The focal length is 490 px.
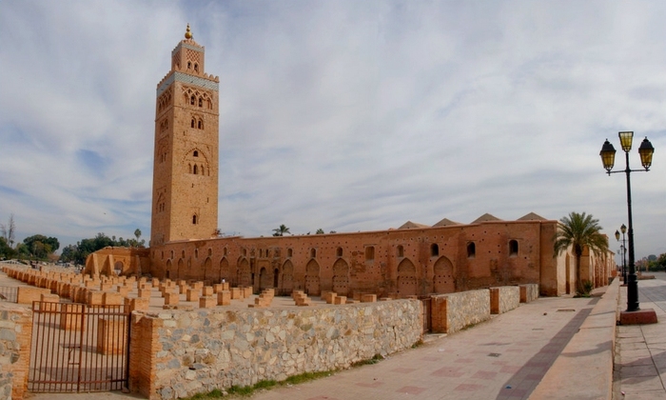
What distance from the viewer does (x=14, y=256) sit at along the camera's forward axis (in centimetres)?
7294

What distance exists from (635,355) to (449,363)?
268 cm

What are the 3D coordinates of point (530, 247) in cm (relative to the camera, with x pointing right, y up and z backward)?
(938, -224, -2309)

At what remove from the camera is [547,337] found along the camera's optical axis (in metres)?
10.1

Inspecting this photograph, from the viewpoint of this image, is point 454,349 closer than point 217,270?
Yes

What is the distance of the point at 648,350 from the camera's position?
634 centimetres

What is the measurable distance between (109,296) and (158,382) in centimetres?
1277

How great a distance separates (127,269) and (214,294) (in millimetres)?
24148

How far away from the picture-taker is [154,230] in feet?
164

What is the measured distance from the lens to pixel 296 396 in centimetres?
607

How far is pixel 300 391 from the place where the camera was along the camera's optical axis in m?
6.28

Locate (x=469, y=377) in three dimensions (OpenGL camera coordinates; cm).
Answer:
(194, -253, -692)

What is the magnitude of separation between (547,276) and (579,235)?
8.11ft

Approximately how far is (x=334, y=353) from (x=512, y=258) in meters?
18.3

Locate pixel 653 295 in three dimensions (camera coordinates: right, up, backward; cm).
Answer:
(1172, -350, -1780)

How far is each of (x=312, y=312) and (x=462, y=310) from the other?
5807mm

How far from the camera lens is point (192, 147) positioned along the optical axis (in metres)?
48.5

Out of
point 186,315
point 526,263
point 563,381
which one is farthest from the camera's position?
point 526,263

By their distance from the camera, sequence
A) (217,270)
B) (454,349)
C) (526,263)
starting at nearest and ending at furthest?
(454,349)
(526,263)
(217,270)

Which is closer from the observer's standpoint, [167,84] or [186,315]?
[186,315]

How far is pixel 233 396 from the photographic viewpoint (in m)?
5.95

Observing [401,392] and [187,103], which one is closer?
[401,392]

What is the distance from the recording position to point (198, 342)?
19.2ft
